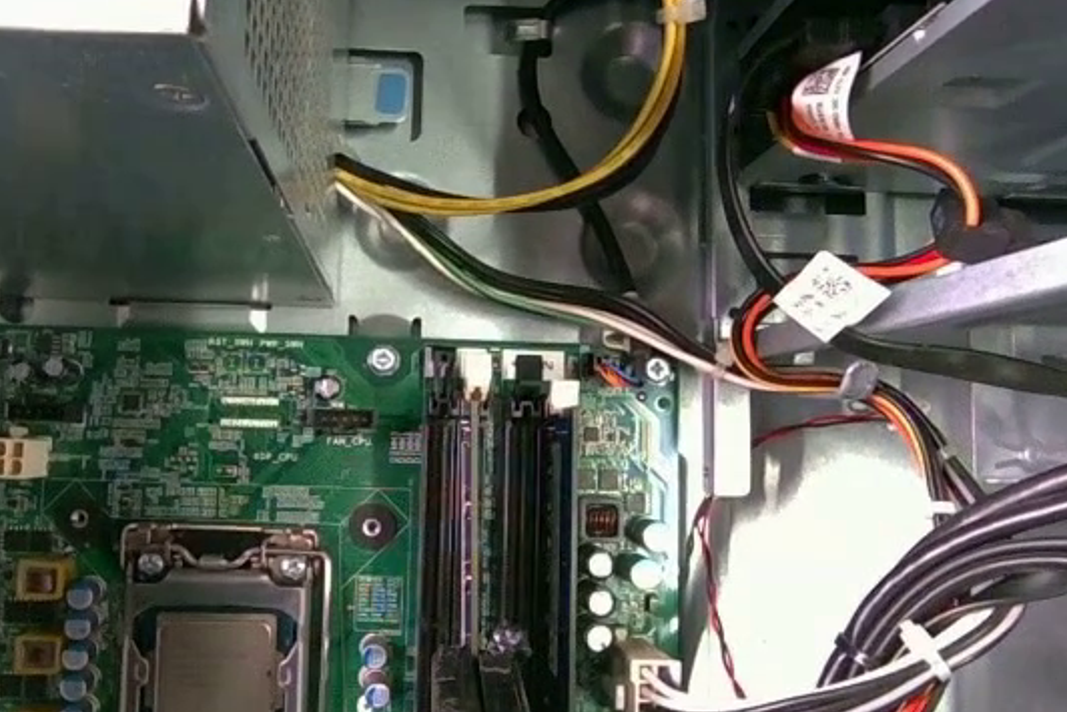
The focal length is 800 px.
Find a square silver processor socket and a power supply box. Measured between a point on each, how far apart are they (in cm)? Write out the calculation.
Square silver processor socket: at (213, 662), depth ≈ 19.7 cm
Power supply box: at (29, 141), depth ≈ 9.7 cm
Gap in the image plane ≈ 10.1 cm
Depth gap = 19.7 − 9.7 = 10.0 cm
Distance = √(gap in the image plane² + depth gap²) = √(10.1² + 10.0²) = 14.2 cm
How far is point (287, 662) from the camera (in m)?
0.20
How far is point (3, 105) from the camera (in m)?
0.09
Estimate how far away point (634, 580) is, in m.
0.20
